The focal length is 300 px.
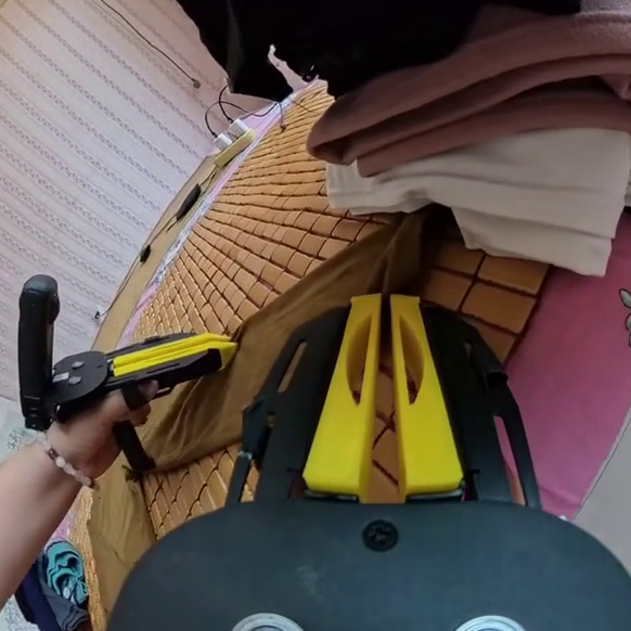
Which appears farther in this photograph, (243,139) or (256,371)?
(243,139)

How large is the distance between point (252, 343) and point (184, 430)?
0.468 feet

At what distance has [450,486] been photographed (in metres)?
0.055

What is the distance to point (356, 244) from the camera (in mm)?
239

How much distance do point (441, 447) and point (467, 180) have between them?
13.7 cm

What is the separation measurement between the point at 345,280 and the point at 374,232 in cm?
4.5

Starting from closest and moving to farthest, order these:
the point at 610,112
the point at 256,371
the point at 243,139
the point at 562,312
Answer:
the point at 610,112
the point at 562,312
the point at 256,371
the point at 243,139

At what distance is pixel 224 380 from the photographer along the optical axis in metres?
0.317

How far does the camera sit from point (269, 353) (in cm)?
27.5

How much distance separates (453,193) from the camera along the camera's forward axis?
5.73 inches

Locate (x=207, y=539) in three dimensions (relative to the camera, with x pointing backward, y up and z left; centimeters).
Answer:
(-4.8, -4.2, 2.2)

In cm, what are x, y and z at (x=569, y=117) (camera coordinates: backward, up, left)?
(-8.4, 8.8, -10.9)

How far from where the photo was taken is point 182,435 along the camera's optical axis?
33.6 cm

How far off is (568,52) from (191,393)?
16.51 inches

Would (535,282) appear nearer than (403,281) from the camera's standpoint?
Yes

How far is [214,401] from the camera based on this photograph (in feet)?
1.043

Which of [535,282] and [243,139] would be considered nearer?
[535,282]

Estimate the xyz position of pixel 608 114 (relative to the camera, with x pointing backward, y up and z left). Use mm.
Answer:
(-72, 88, -124)

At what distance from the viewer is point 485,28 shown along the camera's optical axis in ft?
0.251

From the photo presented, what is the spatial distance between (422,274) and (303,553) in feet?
0.588

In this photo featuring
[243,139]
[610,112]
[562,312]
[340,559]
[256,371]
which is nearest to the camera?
[340,559]

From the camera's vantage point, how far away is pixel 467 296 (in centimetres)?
16.4

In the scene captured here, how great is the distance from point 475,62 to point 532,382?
0.507 ft
